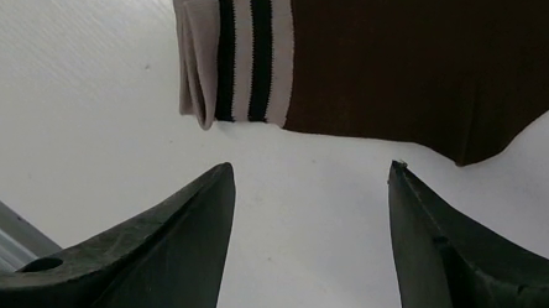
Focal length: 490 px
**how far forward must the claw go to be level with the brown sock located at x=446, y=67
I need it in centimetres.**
10.4 cm

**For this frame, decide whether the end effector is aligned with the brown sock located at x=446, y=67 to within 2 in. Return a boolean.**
false

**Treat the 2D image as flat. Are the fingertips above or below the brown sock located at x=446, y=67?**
below

